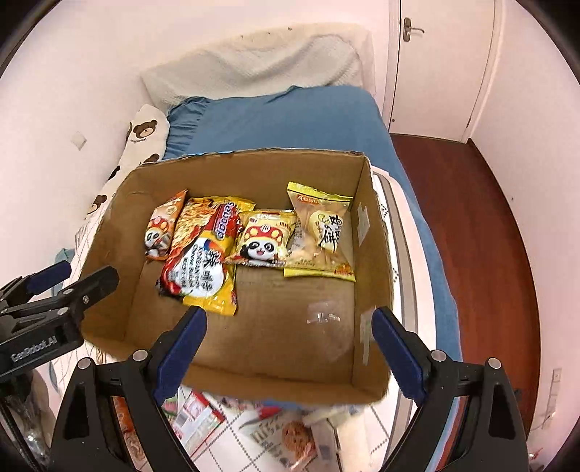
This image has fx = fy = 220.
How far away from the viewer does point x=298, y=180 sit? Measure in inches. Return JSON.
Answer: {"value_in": 10.8}
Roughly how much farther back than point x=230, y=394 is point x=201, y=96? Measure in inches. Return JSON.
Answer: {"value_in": 36.6}
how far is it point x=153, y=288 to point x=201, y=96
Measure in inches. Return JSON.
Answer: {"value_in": 51.3}
